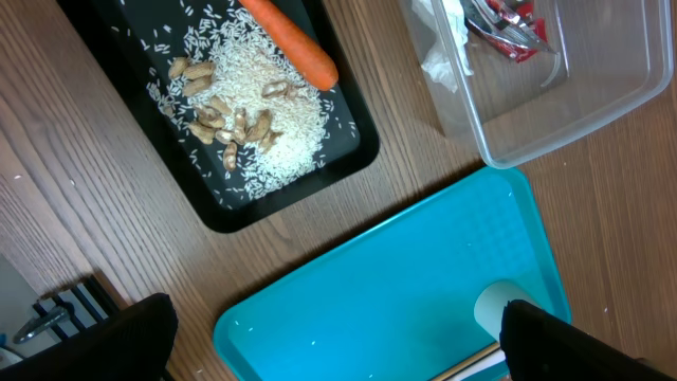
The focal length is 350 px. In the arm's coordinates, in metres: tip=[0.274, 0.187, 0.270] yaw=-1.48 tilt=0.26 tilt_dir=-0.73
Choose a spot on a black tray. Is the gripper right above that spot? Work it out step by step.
Black tray: at (229, 212)
Spot straight below the gripper: (288, 152)
Gap right in the picture ≈ -0.064 m
Gap up in the picture ≈ -0.062 m
Picture right, in the arm's axes = (cos(yaw), sin(yaw)) = (cos(-1.48), sin(-1.48)) = (0.091, -0.996)
Picture up, in the arm's axes = (-sin(yaw), cos(yaw)) = (0.996, 0.091)
Move = gap right * picture right + gap up * picture up = -0.064 * (0.091, -0.996) + (-0.062) * (0.996, 0.091) = (-0.068, 0.058) m
New position = tip + move = (0.274, 0.187) + (-0.068, 0.058) = (0.206, 0.245) m
Distance to move = sqrt((-0.068)^2 + 0.058^2) = 0.089 m
Lined up (within 0.02 m)? 0.089 >= 0.02, so no
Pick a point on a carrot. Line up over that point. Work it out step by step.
Carrot: at (315, 67)
Spot straight below the gripper: (288, 152)
Gap right in the picture ≈ 0.025 m
Gap up in the picture ≈ 0.081 m
Picture right, in the arm's axes = (cos(yaw), sin(yaw)) = (cos(-1.48), sin(-1.48)) = (0.091, -0.996)
Picture up, in the arm's axes = (-sin(yaw), cos(yaw)) = (0.996, 0.091)
Move = gap right * picture right + gap up * picture up = 0.025 * (0.091, -0.996) + 0.081 * (0.996, 0.091) = (0.083, -0.018) m
New position = tip + move = (0.274, 0.187) + (0.083, -0.018) = (0.357, 0.169) m
Distance to move = sqrt(0.083^2 + (-0.018)^2) = 0.085 m
Lined up already (within 0.02 m)? 0.085 >= 0.02, so no
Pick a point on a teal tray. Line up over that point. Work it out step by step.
Teal tray: at (363, 318)
Spot straight below the gripper: (288, 152)
Gap right in the picture ≈ 0.085 m
Gap up in the picture ≈ -0.211 m
Picture right, in the arm's axes = (cos(yaw), sin(yaw)) = (cos(-1.48), sin(-1.48)) = (0.091, -0.996)
Picture up, in the arm's axes = (-sin(yaw), cos(yaw)) = (0.996, 0.091)
Move = gap right * picture right + gap up * picture up = 0.085 * (0.091, -0.996) + (-0.211) * (0.996, 0.091) = (-0.202, -0.104) m
New position = tip + move = (0.274, 0.187) + (-0.202, -0.104) = (0.072, 0.083) m
Distance to move = sqrt((-0.202)^2 + (-0.104)^2) = 0.227 m
Lined up already (within 0.02 m)? 0.227 >= 0.02, so no
